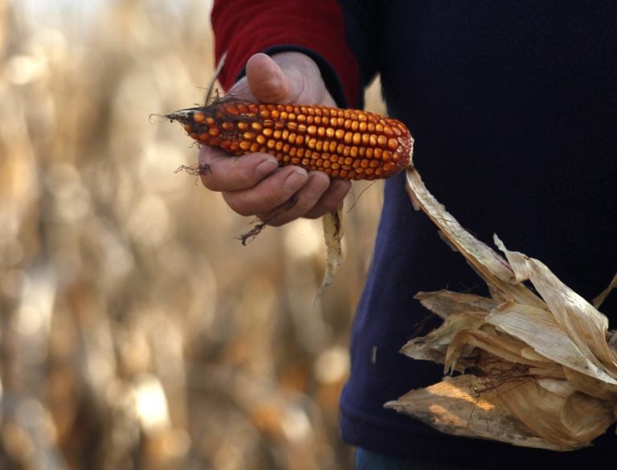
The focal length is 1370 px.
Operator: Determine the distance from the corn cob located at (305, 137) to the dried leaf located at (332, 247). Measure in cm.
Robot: 12.2
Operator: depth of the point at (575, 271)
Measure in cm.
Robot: 106.2
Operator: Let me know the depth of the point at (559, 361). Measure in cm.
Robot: 99.6
